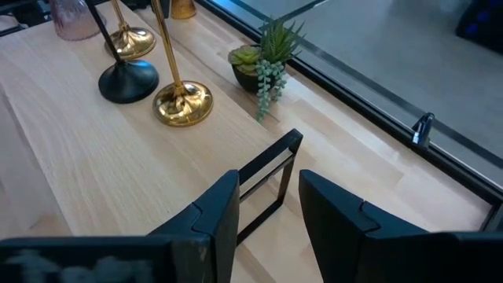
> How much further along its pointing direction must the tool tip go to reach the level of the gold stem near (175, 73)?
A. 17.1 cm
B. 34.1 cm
A.
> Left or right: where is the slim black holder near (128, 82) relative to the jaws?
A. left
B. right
A.
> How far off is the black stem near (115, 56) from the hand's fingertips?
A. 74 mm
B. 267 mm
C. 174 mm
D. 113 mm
B.
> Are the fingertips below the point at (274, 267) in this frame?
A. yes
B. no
B.
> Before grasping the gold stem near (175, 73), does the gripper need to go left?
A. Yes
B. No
A.
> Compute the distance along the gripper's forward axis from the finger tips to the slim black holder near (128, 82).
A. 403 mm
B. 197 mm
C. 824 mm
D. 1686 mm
B.
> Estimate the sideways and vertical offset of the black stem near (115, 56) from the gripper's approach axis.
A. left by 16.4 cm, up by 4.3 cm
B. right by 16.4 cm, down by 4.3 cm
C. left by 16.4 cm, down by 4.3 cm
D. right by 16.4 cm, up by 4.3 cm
A.
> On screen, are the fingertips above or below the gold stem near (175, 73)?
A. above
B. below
B.
